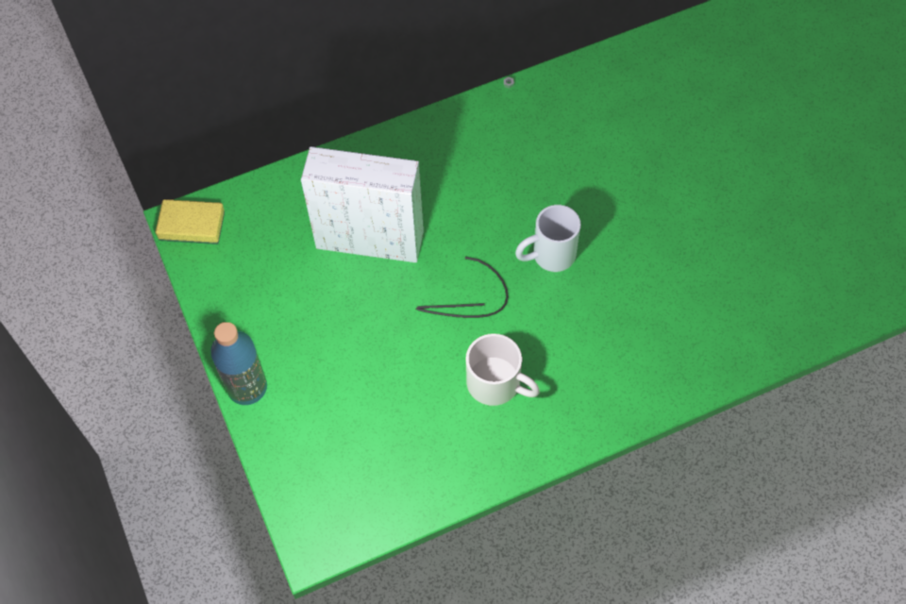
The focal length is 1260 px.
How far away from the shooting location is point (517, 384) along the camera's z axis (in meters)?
1.875

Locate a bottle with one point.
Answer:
(238,365)

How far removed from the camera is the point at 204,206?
6.664 ft

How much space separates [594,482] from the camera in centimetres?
268.6

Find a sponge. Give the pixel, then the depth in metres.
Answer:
(190,222), 2.017 metres

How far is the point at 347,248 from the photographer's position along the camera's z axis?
2003 millimetres

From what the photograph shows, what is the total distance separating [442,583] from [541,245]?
3.078ft

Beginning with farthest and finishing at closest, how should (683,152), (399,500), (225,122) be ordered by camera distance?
(225,122)
(683,152)
(399,500)

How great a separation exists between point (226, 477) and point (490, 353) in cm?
101.0

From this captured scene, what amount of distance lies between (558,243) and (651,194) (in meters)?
0.232

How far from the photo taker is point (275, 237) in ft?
6.668

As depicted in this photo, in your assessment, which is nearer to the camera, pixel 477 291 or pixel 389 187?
pixel 389 187

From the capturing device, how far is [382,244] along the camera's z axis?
1.974 m

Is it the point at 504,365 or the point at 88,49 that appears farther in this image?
the point at 88,49

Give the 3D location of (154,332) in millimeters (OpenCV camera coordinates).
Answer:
(-680, 70, 2871)

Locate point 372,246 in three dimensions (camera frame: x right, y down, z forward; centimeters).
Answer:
(-12.7, -8.7, 198.4)

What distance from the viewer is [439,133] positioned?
212.3 centimetres

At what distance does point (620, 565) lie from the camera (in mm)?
2600

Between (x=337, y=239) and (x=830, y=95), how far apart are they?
2.876ft
